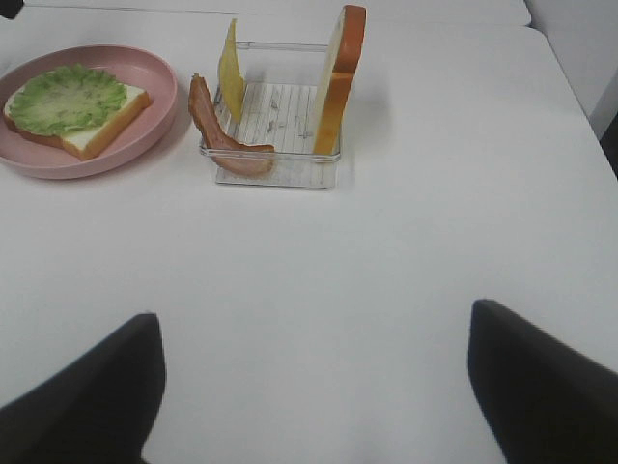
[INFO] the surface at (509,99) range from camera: 22.6 inches
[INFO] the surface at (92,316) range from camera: 15.3 inches
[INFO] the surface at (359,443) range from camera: 13.0 inches
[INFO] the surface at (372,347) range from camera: 14.7 inches
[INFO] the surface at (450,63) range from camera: 24.5 inches
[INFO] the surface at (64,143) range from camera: 19.4 inches
